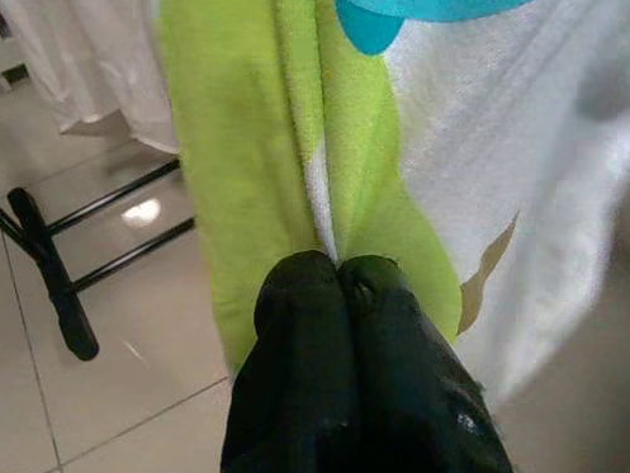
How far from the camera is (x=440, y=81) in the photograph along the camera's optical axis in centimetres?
9.1

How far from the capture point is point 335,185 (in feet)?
0.30

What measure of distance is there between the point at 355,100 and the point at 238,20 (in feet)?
0.09

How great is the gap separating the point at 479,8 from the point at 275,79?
3.6 centimetres

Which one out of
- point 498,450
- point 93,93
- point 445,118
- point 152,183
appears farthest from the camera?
point 152,183

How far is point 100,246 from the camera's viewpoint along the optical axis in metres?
0.91

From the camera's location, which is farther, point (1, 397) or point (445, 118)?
point (1, 397)

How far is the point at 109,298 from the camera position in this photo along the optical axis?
85.1 cm

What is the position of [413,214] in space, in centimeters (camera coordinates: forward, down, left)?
(10.2, -0.4, -1.9)

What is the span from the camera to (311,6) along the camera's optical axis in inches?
3.32

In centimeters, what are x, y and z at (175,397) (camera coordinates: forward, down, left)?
(76.1, 24.2, 20.9)

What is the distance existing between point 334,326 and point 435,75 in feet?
0.16

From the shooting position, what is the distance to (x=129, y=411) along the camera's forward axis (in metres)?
0.75

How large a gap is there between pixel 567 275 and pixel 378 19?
20.4 centimetres

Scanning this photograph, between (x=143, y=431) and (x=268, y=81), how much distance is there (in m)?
0.76

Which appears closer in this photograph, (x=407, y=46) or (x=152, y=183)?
(x=407, y=46)

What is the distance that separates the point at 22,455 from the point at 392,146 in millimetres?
849

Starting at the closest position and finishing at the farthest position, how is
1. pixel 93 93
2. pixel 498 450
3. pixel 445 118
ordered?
pixel 498 450 < pixel 445 118 < pixel 93 93

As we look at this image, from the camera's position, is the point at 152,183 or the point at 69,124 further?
the point at 152,183

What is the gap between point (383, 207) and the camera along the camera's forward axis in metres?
0.10

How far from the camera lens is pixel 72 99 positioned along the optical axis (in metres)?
0.71

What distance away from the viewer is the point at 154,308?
832 mm

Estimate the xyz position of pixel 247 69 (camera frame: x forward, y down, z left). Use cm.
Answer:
(9.5, -3.1, 1.2)
